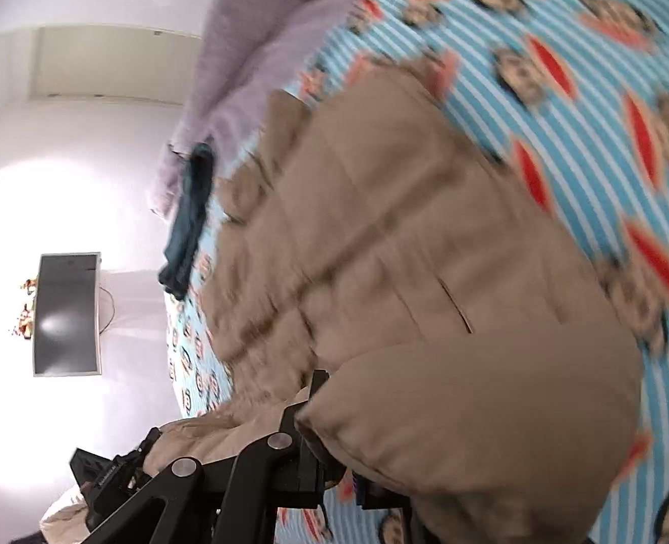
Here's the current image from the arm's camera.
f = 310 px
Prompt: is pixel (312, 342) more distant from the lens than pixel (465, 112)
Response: yep

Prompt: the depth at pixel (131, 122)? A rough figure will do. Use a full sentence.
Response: The distance between the camera and pixel (131, 122) comes out to 198 centimetres.

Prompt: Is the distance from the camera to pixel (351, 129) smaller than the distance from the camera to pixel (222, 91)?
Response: yep

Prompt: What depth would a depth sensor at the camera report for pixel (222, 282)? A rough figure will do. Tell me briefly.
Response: Pixel (222, 282) appears at a camera distance of 47 centimetres.

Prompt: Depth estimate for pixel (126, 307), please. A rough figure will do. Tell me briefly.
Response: Pixel (126, 307) is at a depth of 153 centimetres.

